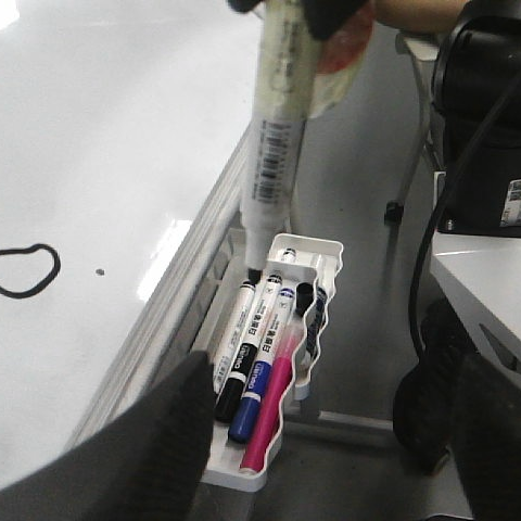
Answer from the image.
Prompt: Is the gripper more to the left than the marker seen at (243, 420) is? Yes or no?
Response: no

